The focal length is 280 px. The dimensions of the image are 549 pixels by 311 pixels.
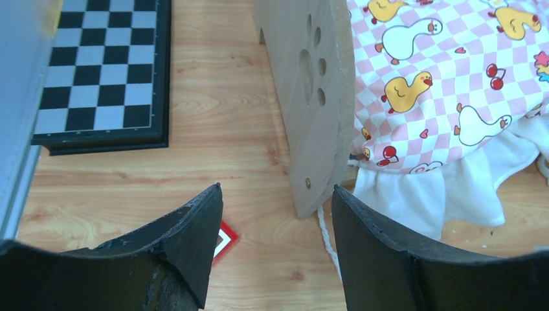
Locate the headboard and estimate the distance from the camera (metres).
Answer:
(311, 97), 0.256 metres

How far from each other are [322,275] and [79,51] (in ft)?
1.536

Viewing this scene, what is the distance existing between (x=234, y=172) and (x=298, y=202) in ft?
0.346

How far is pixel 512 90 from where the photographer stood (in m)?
0.267

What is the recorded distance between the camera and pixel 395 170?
27.0cm

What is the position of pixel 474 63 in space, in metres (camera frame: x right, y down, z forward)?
(0.185, -0.089, 0.262)

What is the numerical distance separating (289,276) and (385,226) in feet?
0.970

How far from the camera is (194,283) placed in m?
0.098

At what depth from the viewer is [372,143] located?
265mm

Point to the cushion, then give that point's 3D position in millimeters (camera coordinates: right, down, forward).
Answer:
(440,78), at (149, -74, 257)

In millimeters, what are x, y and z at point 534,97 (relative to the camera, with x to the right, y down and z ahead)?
(242, -57, 262)

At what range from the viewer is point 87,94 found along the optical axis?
382 millimetres

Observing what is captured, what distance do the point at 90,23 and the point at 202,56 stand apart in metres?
0.171

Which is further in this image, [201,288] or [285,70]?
[285,70]

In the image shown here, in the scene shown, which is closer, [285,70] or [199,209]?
[199,209]

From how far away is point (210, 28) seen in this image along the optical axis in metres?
0.501

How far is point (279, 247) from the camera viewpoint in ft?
1.209

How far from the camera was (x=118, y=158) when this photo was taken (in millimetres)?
391
